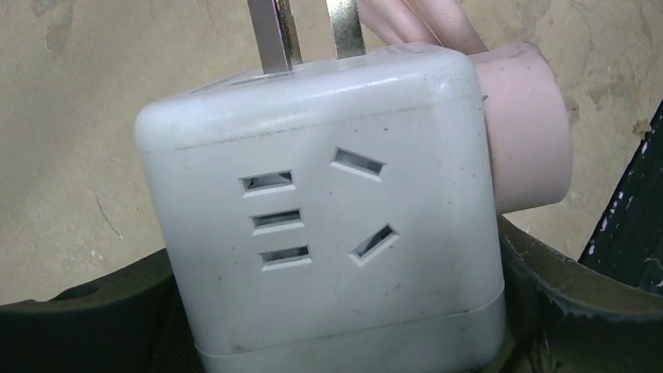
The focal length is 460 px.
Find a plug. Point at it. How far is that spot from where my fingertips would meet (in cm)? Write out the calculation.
Where the fingertips would meet: pixel (365, 199), depth ~ 14.8 cm
Plug: pixel (319, 172), depth ~ 6.9 cm
Ahead = object depth - fingertip depth = 6.9 - 14.8 = -7.9 cm
Right of the fingertips ~ -0.3 cm
Down from the fingertips ~ -1.7 cm
Straight-line distance = sqrt(ahead**2 + right**2 + down**2) = sqrt((-7.9)**2 + (-0.3)**2 + (-1.7)**2) = 8.1 cm
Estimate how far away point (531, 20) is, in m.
0.350
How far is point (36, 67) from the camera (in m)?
0.282
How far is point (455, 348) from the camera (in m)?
0.077
